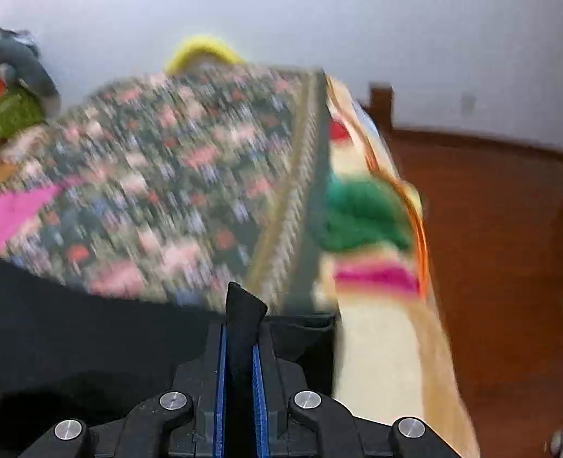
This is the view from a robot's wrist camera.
camera depth of the colourful blanket at column 369, row 220 (m) = 0.363
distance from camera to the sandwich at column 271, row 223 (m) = Sandwich not found.
